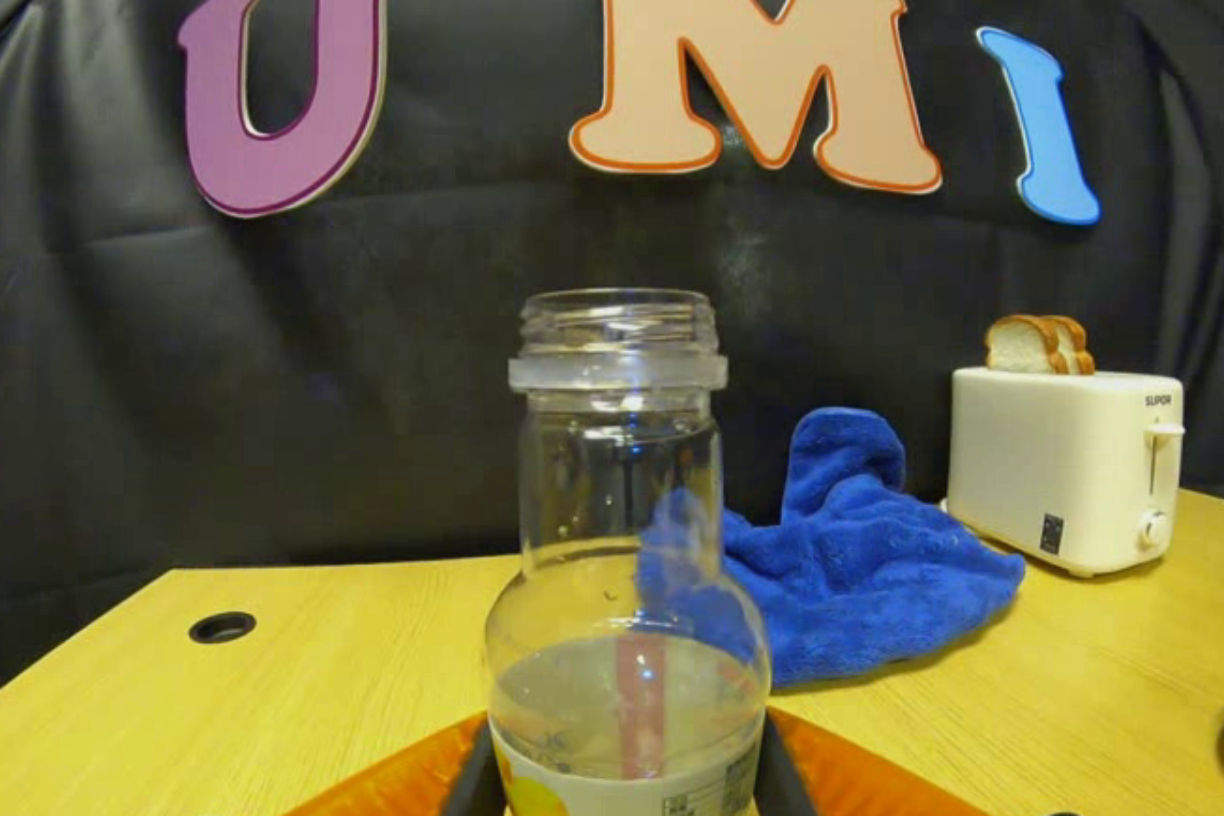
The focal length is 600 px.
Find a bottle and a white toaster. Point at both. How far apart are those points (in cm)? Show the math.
Bottle: at (621, 631), depth ≈ 9.6 cm
White toaster: at (1061, 438), depth ≈ 33.9 cm
Difference in the image plane ≈ 30.5 cm
Depth difference = 33.9 - 9.6 = 24.3 cm
Straight-line distance = sqrt(difference in the image plane^2 + depth difference^2) = sqrt(30.5^2 + 24.3^2) = 39.0 cm
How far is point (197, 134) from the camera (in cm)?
31.7
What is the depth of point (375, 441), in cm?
41.7
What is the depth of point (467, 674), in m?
0.28
